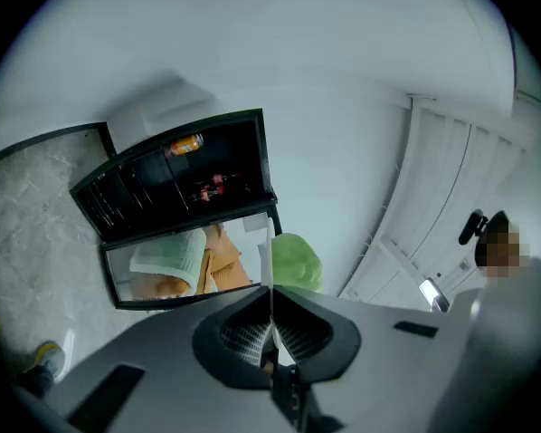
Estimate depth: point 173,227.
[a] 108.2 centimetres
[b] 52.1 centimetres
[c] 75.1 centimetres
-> b
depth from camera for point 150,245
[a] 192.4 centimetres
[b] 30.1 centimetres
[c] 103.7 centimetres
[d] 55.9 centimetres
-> d
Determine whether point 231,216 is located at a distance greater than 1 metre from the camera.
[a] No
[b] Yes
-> a
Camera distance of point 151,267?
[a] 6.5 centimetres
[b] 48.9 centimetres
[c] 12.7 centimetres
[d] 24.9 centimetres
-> b
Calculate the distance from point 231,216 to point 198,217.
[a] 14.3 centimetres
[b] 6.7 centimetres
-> a
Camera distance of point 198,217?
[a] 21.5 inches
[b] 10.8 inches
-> a
